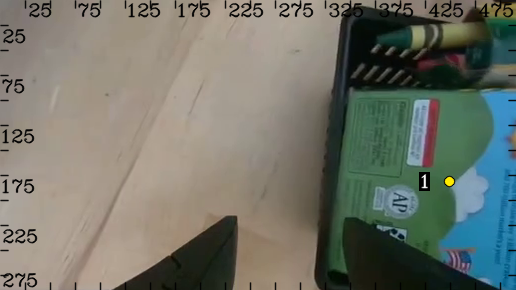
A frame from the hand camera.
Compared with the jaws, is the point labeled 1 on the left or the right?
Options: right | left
right
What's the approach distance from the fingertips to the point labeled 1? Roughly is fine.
6 millimetres.
